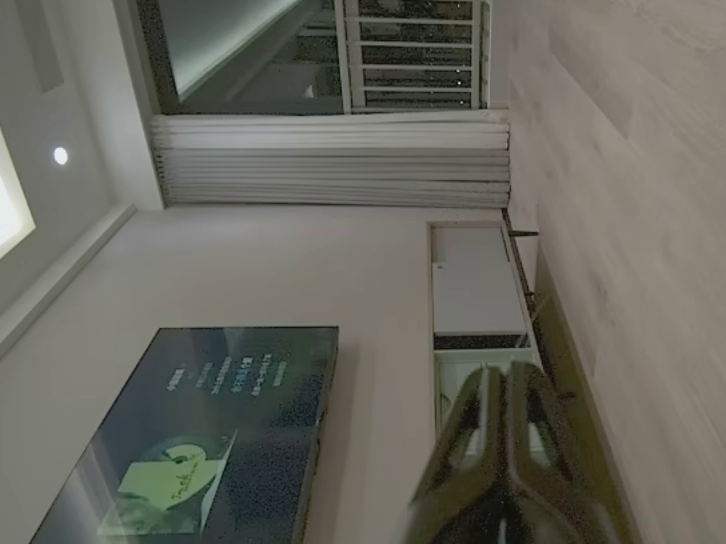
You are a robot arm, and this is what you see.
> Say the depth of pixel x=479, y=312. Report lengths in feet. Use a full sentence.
In this image, the depth of pixel x=479, y=312 is roughly 7.4 ft.
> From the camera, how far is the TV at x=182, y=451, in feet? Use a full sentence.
The camera is separated from the TV at x=182, y=451 by 7.2 ft.
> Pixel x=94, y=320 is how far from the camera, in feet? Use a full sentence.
Judging by eye, pixel x=94, y=320 is 10.5 ft from the camera.
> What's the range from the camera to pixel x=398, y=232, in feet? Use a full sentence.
The depth of pixel x=398, y=232 is 12.7 ft.
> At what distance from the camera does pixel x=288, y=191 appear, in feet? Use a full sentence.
The depth of pixel x=288, y=191 is 14.0 ft.
